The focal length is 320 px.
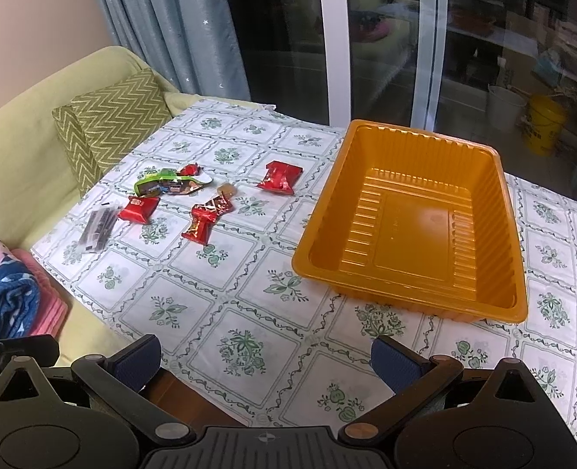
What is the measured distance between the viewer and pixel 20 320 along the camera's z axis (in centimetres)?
59.1

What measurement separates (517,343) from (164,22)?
1407 millimetres

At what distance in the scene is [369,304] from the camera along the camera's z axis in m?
0.319

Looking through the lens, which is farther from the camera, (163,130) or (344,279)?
(163,130)

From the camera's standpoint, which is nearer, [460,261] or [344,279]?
[344,279]

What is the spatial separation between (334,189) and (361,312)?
13.2 cm

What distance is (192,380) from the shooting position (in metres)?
0.275

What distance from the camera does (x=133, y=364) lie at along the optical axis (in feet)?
0.298

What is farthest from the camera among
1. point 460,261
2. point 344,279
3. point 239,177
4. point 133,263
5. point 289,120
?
point 289,120

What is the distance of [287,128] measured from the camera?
565mm

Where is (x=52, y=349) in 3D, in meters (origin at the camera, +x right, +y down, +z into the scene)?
(-0.139, 0.066, 0.144)

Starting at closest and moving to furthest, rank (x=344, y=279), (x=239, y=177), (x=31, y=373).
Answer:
(x=31, y=373) → (x=344, y=279) → (x=239, y=177)

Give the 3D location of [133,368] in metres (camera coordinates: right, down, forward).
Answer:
(-0.050, 0.043, 0.091)

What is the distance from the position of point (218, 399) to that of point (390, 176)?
1.204 ft

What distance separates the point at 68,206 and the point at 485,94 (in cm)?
266.6

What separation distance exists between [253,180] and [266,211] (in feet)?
0.243

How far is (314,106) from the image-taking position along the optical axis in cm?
151.3

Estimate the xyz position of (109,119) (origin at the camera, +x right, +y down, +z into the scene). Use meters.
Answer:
(-0.602, -0.409, 0.940)

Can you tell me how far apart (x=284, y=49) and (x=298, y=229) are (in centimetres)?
132.1

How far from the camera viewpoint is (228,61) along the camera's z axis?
3.598 feet

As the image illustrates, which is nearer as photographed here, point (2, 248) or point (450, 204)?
point (450, 204)

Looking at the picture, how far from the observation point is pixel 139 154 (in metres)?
0.557

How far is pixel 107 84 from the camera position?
1.022 metres
